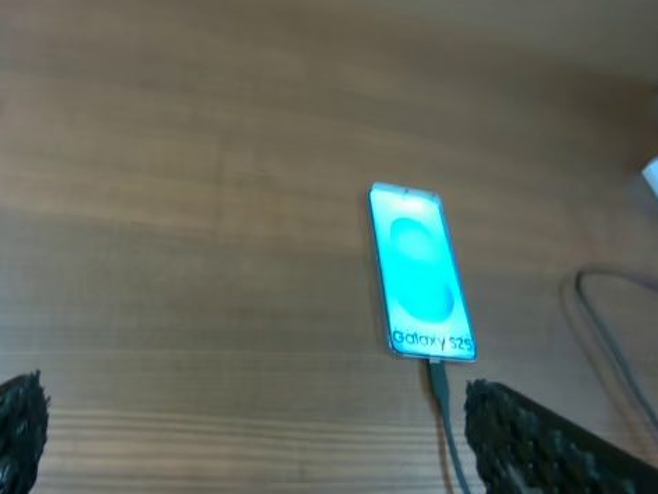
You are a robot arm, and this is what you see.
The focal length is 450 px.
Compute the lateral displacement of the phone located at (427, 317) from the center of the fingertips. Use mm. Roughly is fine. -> right 118 mm
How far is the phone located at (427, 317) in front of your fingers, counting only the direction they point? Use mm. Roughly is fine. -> around 200 mm
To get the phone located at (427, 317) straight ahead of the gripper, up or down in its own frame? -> down
